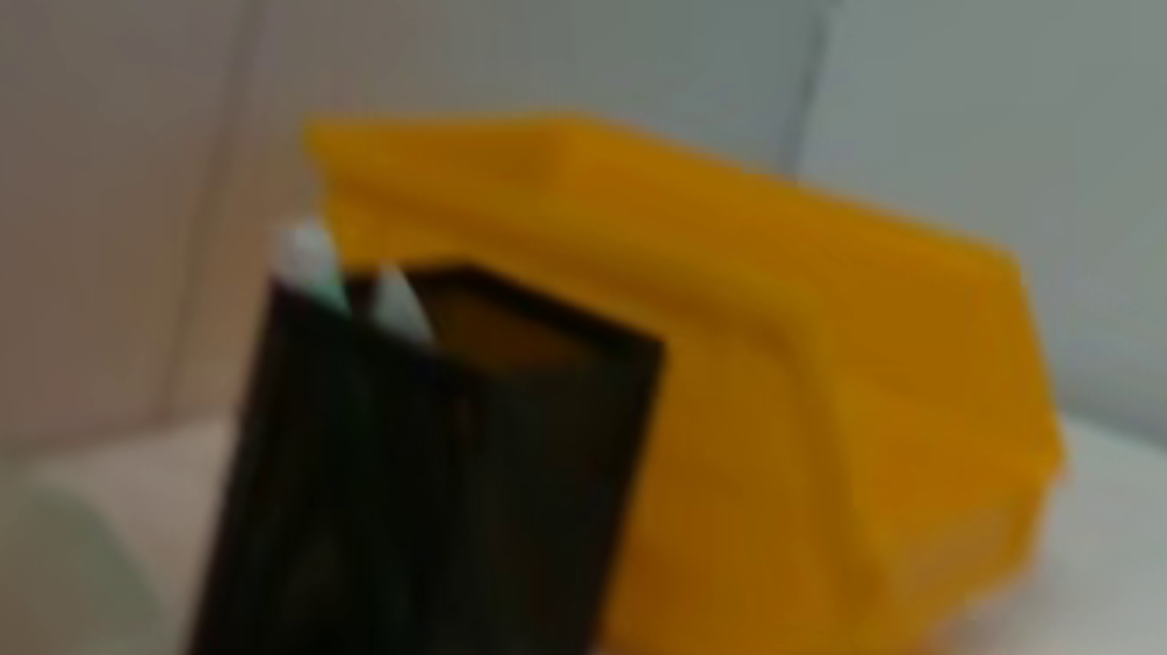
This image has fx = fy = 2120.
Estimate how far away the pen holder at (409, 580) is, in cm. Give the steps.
True span ~ 9.6 cm
Edges: (226, 493), (609, 587)
Span in pixels = sqrt((609 - 226)**2 + (587 - 493)**2) = 394 px
Depth = focal length * true span / span in pixels = 2120 * 9.6 / 394 = 51.7 cm
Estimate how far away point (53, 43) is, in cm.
61.7
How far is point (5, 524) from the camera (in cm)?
49.1
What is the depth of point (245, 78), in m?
0.692
